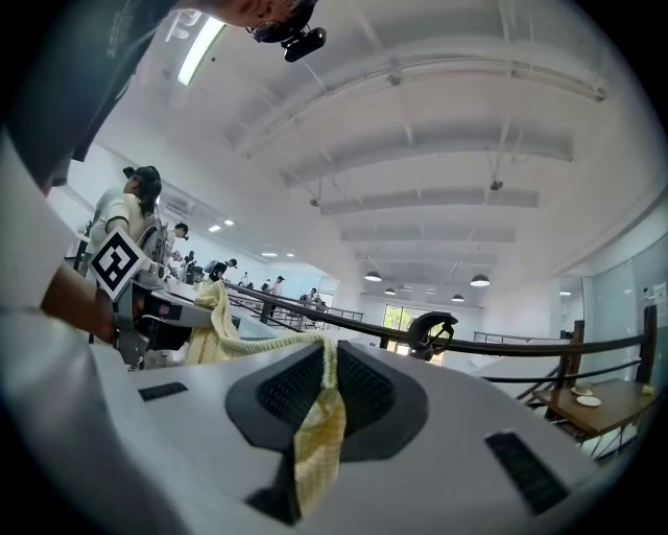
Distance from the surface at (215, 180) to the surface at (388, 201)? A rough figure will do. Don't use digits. Four hundred one centimetres.
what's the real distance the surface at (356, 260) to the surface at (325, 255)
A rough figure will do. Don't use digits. Two hundred twenty-four centimetres.
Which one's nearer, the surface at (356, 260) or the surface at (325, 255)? The surface at (325, 255).
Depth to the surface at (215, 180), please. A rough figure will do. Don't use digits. Two hundred forty-seven centimetres.
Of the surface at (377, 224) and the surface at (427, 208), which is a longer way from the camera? The surface at (377, 224).
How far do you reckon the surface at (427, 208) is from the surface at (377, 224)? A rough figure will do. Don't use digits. One hundred seventy centimetres.
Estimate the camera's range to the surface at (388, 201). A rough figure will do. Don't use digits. Three hundred eighty-one centimetres.
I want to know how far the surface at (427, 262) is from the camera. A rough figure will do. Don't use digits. Five hundred fifty-three centimetres.
